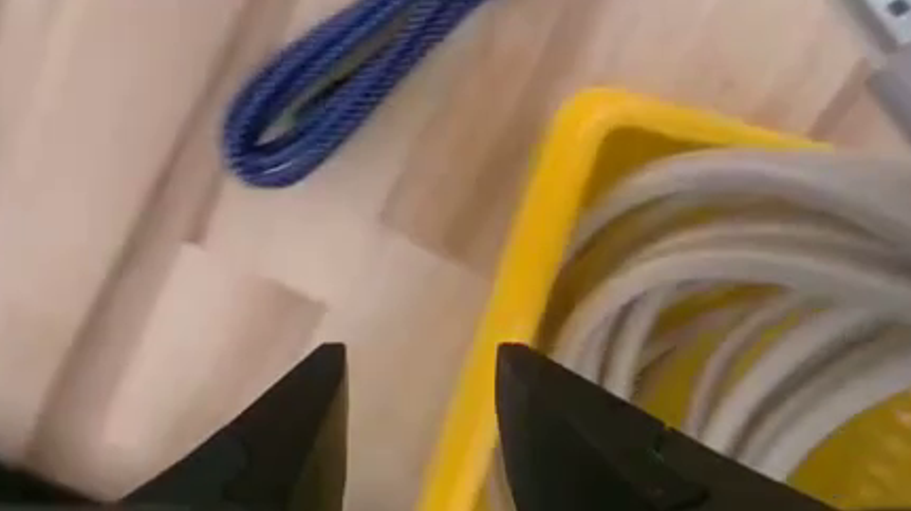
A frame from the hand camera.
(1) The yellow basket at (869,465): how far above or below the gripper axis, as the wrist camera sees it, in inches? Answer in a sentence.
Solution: Measured in the wrist cam image, the yellow basket at (869,465)'s vertical distance from the end effector's aim line is 2.5 inches down.
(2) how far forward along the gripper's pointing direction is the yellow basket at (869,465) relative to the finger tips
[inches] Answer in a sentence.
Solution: Ignoring sideways offset, the yellow basket at (869,465) is ahead of the fingertips along the gripper's pointing direction by 2.5 inches.
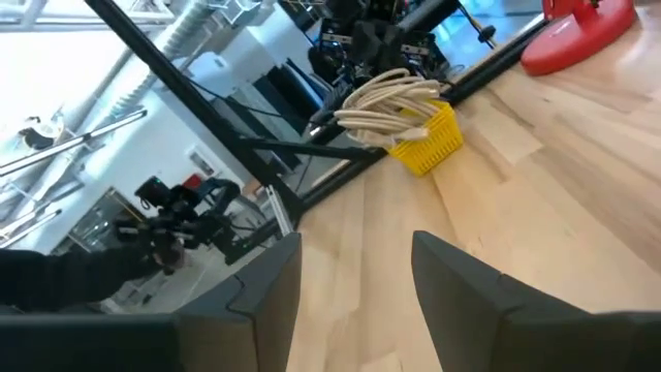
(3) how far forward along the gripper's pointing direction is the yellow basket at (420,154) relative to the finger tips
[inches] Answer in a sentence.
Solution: Ignoring sideways offset, the yellow basket at (420,154) is ahead of the fingertips along the gripper's pointing direction by 16.3 inches.
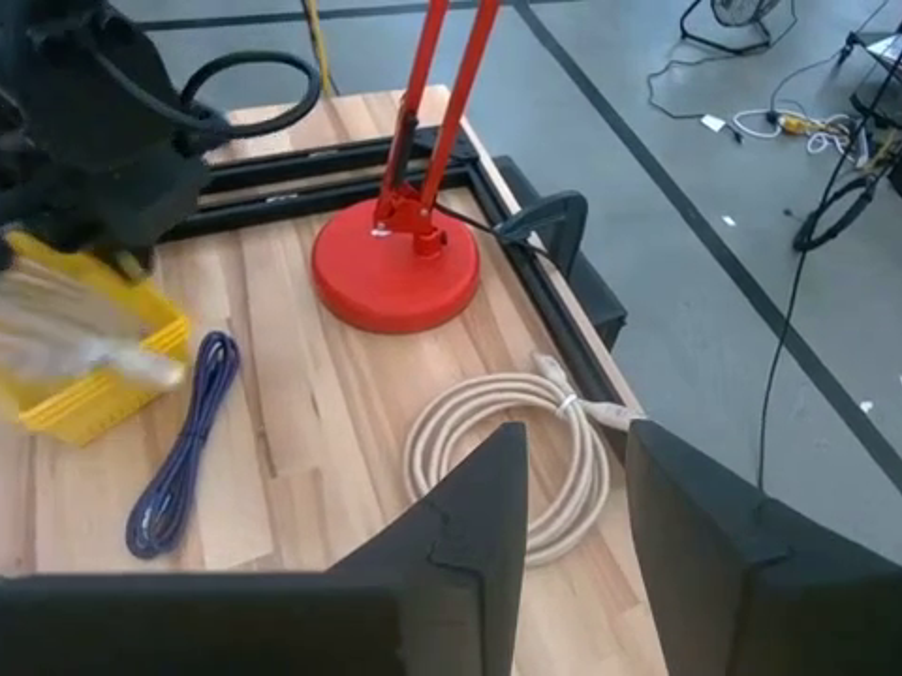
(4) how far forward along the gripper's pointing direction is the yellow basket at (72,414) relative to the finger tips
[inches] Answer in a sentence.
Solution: Ignoring sideways offset, the yellow basket at (72,414) is ahead of the fingertips along the gripper's pointing direction by 10.1 inches.
